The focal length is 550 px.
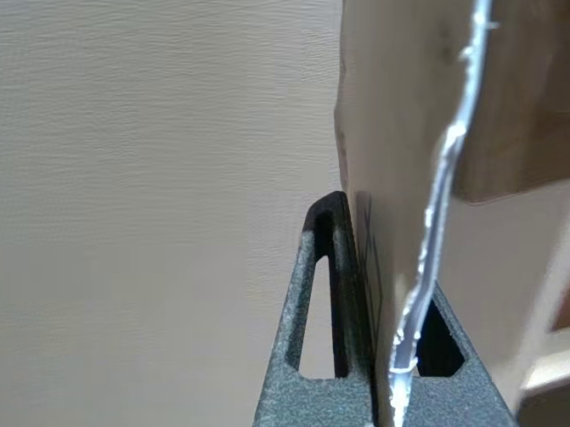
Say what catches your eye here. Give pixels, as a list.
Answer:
- sign [437, 176]

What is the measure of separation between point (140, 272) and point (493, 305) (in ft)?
0.622

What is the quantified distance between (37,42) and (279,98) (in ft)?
0.233

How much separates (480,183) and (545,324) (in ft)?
0.545

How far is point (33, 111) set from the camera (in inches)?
6.34

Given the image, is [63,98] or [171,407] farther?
[171,407]

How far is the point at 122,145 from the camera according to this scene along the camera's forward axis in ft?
0.575

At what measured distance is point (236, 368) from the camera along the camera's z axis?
0.867ft

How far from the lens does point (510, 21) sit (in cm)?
16.7

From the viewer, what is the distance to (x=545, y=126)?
19.5cm

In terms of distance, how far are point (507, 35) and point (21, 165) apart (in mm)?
153

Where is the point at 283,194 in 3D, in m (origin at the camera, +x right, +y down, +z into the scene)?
(0.000, -0.007, 0.206)

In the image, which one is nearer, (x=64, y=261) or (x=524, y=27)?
(x=524, y=27)

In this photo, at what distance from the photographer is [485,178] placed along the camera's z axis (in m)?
0.205

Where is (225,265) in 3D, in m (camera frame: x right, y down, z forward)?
(-0.023, 0.020, 0.219)

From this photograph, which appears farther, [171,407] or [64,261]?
[171,407]

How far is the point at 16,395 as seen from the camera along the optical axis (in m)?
0.230

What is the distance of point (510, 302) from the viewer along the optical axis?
29.9 centimetres
